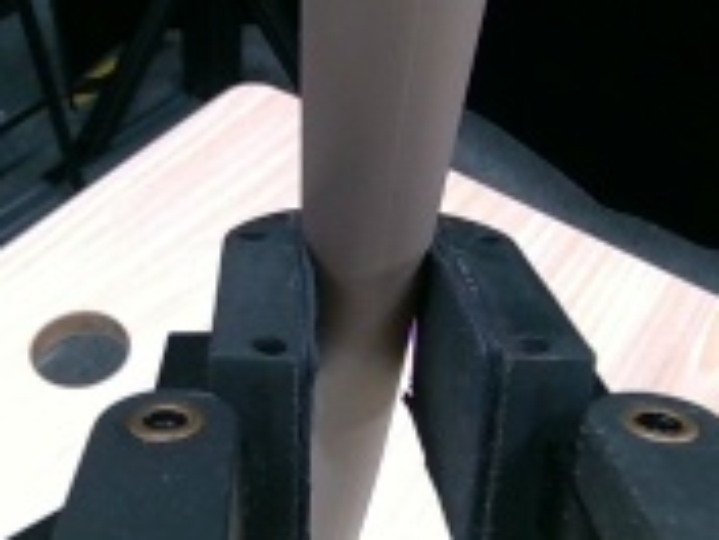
**Question:** Tell me the depth offset from point (x=627, y=427) to point (x=349, y=341). Report lengths in centimeters. Just the number.
**Answer:** 3.3

**Question:** Next, the distance between point (x=602, y=214) and point (x=377, y=235). Report lengths in centimeters. Just the number.
**Answer:** 142.7

**Question:** Which one is deeper in the image, point (x=704, y=497) or point (x=377, y=235)?
**Answer:** point (x=377, y=235)

**Question:** So is point (x=402, y=173) further from the camera than 3.9cm, would you say?
**Answer:** Yep.

